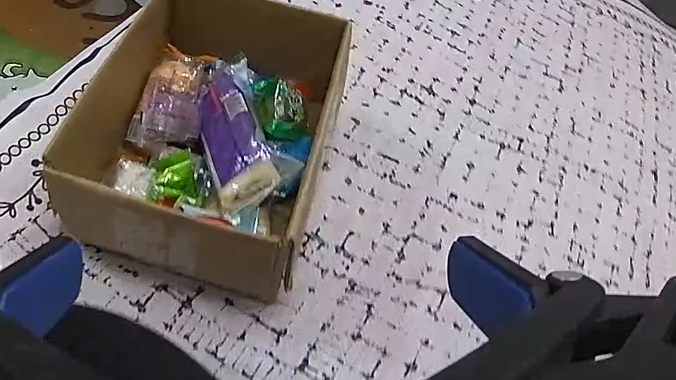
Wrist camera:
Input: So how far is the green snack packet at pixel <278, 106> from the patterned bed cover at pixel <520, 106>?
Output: 27.4 cm
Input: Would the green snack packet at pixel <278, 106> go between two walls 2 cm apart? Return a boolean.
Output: false
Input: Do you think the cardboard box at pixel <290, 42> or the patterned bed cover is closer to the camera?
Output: the cardboard box
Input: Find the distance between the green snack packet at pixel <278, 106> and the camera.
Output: 39.9 cm
